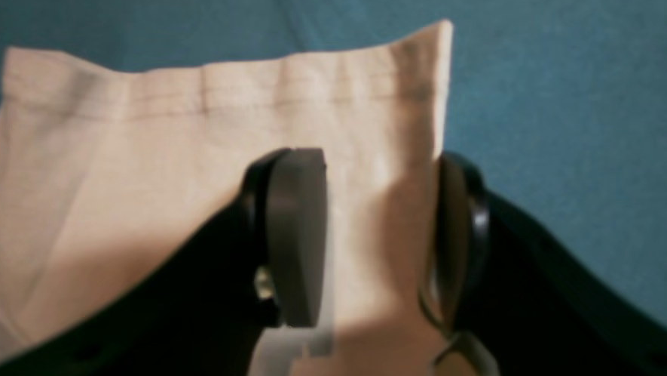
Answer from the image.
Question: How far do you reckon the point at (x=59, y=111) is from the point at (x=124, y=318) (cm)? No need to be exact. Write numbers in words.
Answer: twelve centimetres

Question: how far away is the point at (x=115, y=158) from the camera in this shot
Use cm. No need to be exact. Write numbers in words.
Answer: sixteen centimetres

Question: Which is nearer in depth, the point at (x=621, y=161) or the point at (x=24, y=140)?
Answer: the point at (x=621, y=161)

